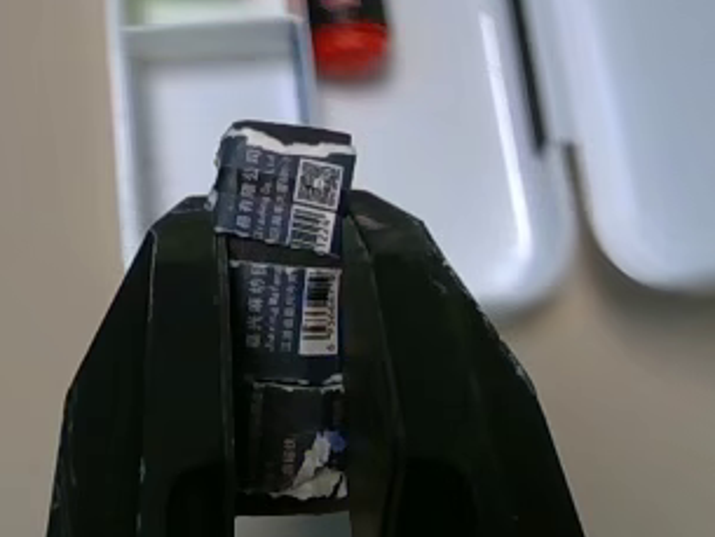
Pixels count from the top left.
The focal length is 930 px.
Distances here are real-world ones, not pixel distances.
* **est. distance the point at [104, 254] to the point at [430, 336]:** 10.6 cm
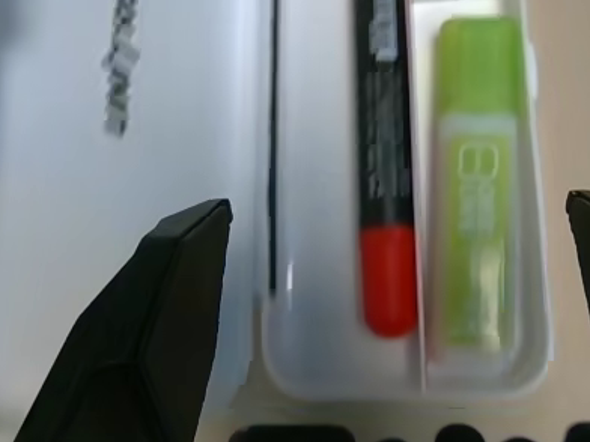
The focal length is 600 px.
* **est. distance the red marker located at [383, 149] to the light-green bar located at [480, 179]:** 3.2 cm
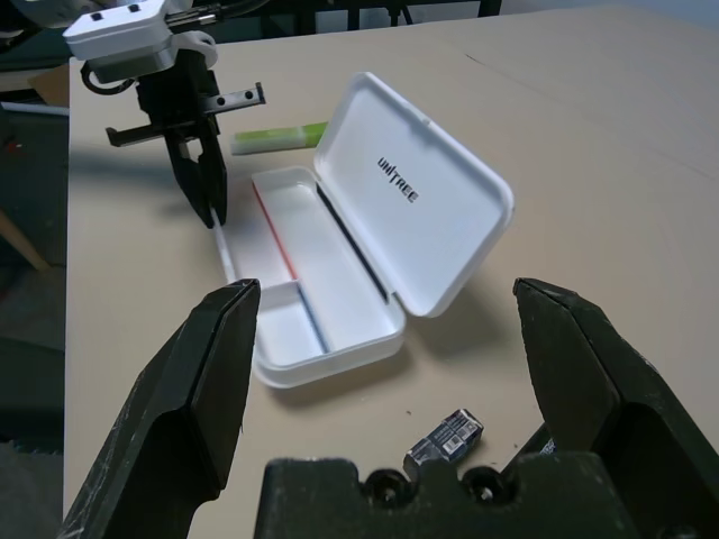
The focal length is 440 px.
* **est. distance the point at [339, 153] to the light-green flat bar located at [280, 136]:** 11.5 cm
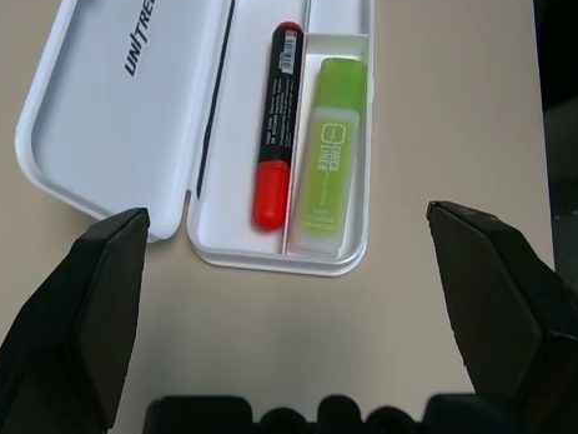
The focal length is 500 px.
* **est. distance the red marker located at [276, 129] to the point at [533, 270]:** 18.1 cm
